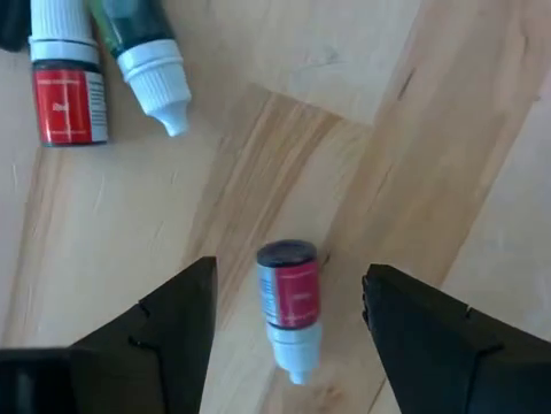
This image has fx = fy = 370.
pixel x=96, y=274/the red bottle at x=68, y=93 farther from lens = pixel x=96, y=274
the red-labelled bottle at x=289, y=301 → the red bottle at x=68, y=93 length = 8.9 cm
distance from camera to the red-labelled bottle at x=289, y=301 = 11.7 cm
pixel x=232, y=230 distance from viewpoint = 12.9 cm
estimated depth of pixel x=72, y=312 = 13.3 cm
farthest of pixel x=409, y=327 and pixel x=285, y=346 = pixel x=285, y=346
